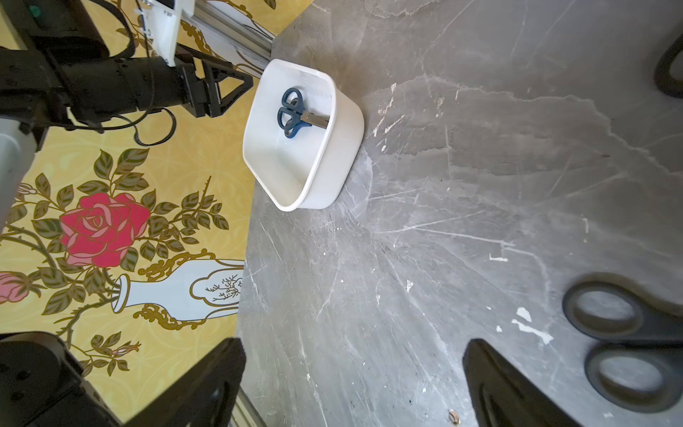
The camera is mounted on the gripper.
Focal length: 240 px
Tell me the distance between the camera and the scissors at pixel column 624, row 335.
Roughly 13.6 cm from the viewpoint.
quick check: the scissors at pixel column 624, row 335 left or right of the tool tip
I'd say right.
